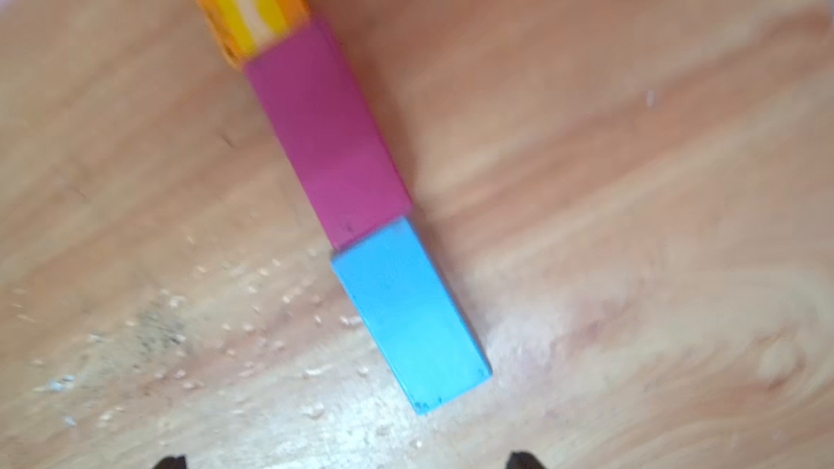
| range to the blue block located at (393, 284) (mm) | 150 |
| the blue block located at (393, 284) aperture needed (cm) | 2.7 |
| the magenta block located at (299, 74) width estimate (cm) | 2.8 |
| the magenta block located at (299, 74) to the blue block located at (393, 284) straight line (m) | 0.066 |
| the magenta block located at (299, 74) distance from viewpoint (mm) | 141 |
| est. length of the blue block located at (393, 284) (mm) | 57 |
